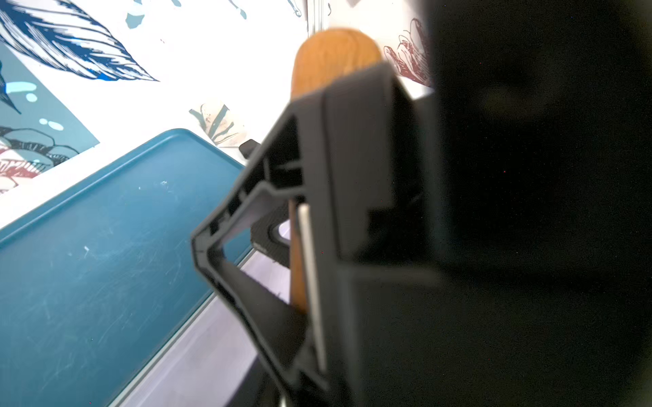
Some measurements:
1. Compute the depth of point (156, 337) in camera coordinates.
9.0 in.
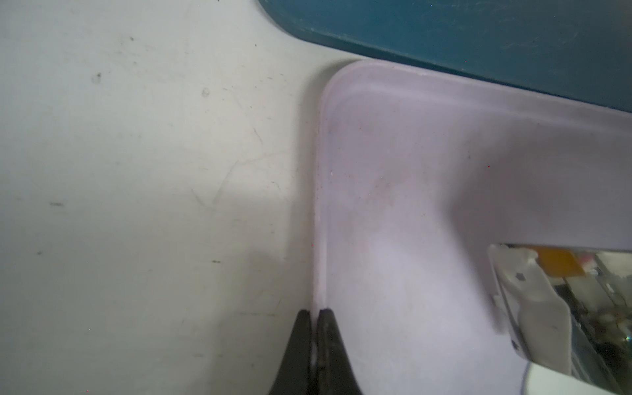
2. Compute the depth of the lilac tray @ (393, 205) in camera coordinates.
4.3 in.
